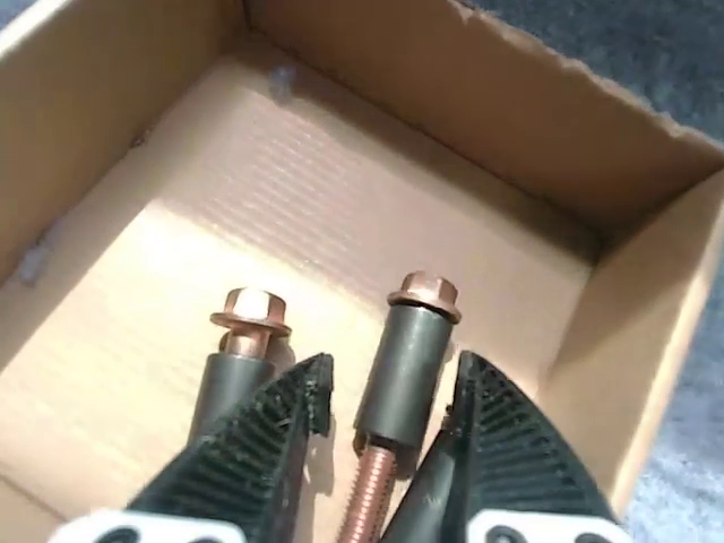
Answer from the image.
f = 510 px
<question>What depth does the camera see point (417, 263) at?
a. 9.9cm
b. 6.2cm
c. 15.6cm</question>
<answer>c</answer>
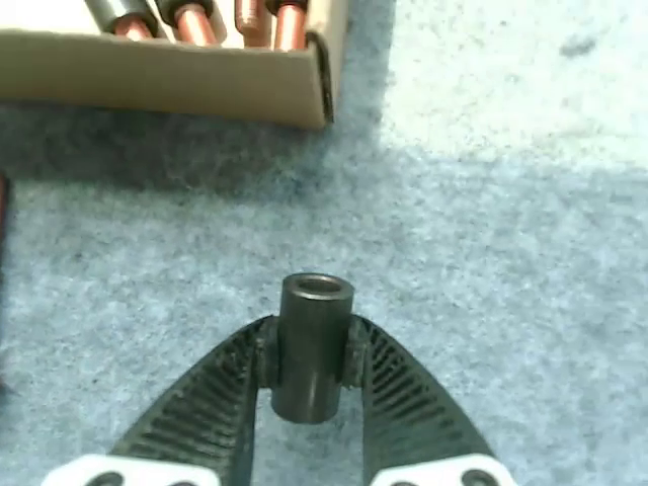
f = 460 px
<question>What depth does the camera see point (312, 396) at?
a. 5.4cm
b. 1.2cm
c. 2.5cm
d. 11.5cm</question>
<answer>d</answer>
